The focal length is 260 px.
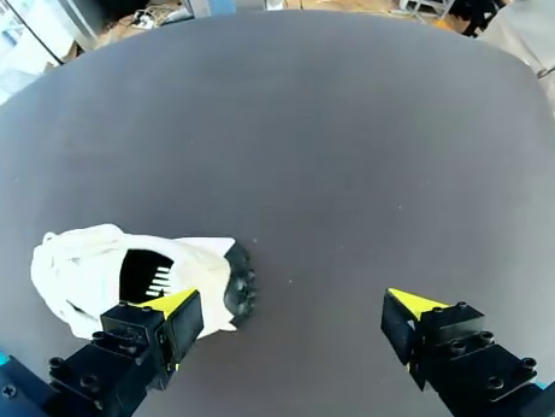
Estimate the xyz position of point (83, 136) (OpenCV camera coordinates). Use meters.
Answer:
(-0.295, -0.102, 0.291)

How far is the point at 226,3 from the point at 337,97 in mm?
536

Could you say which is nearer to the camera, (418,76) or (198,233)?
(198,233)

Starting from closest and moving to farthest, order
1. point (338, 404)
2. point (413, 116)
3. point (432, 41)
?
point (338, 404) → point (413, 116) → point (432, 41)

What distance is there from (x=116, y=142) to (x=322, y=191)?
27.4 centimetres

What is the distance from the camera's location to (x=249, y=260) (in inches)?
9.99

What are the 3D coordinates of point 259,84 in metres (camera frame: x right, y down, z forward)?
(-0.024, -0.153, 0.291)

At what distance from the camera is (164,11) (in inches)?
51.54

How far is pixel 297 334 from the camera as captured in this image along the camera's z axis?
238 mm

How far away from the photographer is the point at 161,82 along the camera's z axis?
29.9cm

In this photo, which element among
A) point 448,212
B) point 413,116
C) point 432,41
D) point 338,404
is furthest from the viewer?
point 432,41

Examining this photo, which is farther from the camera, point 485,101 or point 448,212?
point 485,101

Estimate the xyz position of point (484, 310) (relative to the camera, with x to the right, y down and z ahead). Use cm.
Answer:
(26.1, 13.6, 22.7)

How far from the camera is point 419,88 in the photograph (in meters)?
0.285

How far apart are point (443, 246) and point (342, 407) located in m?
0.221

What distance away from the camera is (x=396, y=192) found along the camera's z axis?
0.260 meters

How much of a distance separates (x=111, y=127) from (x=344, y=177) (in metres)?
0.319

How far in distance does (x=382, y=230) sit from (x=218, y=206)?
0.175 m

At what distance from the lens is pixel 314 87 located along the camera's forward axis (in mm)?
287

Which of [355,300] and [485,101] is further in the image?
[485,101]

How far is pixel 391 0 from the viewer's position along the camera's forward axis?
1.288 metres

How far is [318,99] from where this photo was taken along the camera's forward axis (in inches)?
11.17

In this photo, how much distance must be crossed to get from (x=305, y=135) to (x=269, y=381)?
0.275 metres
